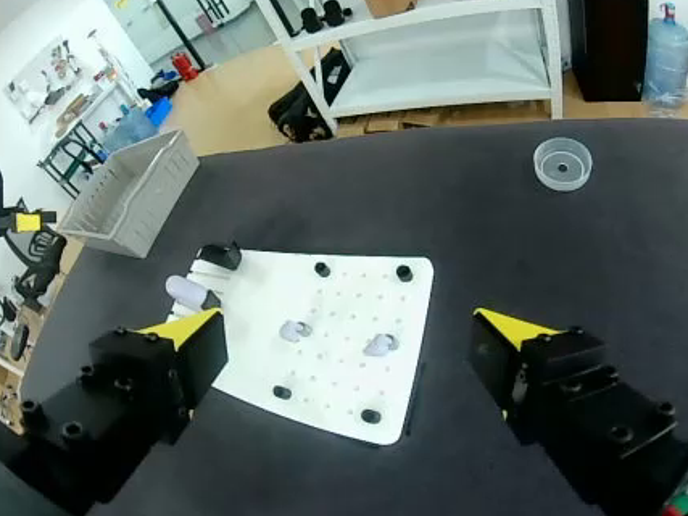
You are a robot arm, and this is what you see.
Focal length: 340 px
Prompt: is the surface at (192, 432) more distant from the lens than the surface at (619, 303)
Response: yep

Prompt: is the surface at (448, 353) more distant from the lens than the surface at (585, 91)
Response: nope

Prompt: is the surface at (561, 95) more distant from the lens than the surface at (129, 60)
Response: nope

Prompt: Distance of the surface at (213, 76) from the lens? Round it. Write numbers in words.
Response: three hundred thirty-seven centimetres

